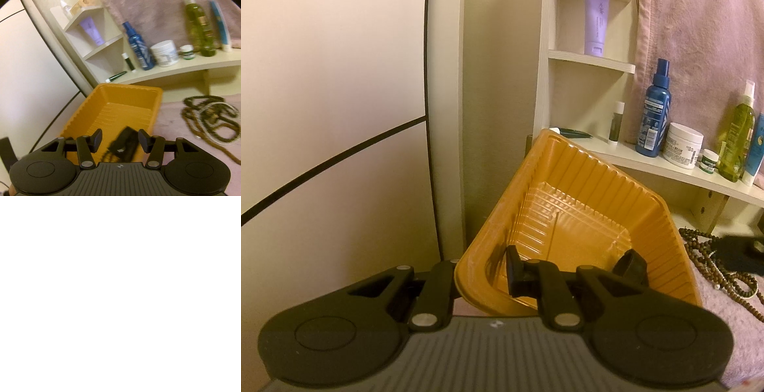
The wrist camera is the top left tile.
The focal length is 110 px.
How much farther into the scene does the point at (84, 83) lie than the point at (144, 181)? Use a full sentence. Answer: Taking the point at (144, 181) as the reference, the point at (84, 83) is farther away by 497 millimetres.
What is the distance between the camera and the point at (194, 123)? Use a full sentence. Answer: The point at (194, 123) sits 207 millimetres from the camera.
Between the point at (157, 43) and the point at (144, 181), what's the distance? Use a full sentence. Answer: A string stretched from the point at (157, 43) to the point at (144, 181) would measure 333 millimetres.
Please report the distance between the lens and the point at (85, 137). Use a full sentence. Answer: Looking through the camera, the point at (85, 137) is about 92 millimetres away.
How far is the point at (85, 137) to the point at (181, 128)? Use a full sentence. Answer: In the real scene, the point at (85, 137) and the point at (181, 128) are separated by 215 millimetres, point to point.
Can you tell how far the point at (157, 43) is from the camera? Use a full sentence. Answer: From the look of it, the point at (157, 43) is 280 millimetres from the camera.
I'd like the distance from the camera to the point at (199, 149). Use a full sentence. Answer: The point at (199, 149) has a depth from the camera of 63 millimetres.
